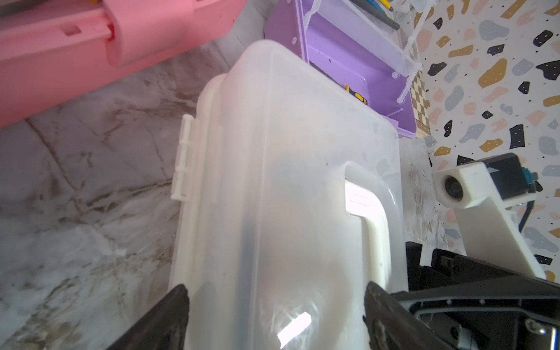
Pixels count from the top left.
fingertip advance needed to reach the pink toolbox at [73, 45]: 5 cm
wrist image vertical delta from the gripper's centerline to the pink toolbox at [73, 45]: up by 10 cm
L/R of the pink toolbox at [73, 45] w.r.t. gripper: left
